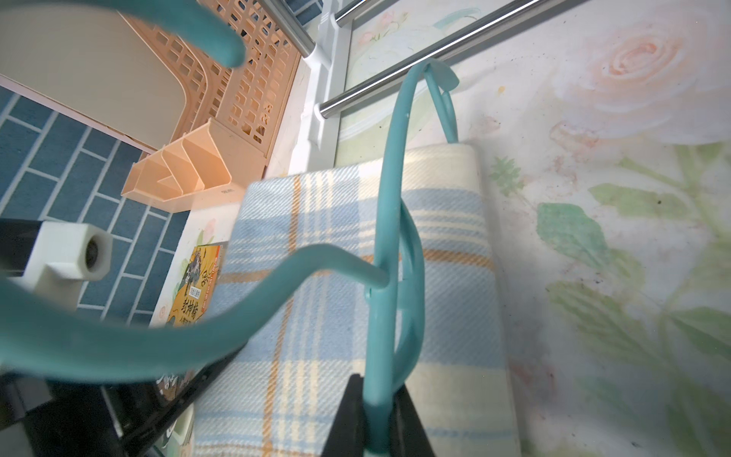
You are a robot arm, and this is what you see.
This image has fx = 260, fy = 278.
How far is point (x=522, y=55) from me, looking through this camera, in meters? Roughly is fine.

It's roughly 0.24 meters from the lens.

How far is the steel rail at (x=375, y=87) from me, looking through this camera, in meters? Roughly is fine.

It's roughly 0.29 meters from the lens.

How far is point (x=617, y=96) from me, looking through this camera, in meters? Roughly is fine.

It's roughly 0.19 meters from the lens.

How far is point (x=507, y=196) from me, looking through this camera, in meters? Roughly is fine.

It's roughly 0.20 meters from the lens.

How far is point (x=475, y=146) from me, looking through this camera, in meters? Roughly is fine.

It's roughly 0.23 meters from the lens.

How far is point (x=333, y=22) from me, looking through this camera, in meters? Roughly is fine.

It's roughly 0.38 meters from the lens.

